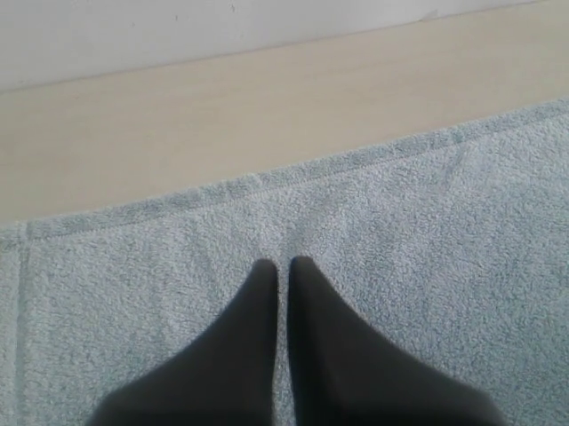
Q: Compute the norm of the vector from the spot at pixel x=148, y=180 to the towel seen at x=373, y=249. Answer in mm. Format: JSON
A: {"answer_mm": 165}
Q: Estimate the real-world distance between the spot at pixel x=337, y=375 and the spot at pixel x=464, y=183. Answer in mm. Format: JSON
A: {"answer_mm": 290}
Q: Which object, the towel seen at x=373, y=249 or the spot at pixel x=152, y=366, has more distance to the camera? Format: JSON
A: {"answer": "towel seen at x=373, y=249"}
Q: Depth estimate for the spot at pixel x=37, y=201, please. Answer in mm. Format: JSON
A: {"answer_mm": 306}
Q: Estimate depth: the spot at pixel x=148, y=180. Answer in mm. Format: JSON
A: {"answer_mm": 316}
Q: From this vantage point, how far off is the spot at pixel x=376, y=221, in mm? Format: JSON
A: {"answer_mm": 299}
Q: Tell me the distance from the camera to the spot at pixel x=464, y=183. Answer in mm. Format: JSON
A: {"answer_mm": 321}
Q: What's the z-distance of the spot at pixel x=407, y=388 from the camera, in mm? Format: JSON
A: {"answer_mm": 58}
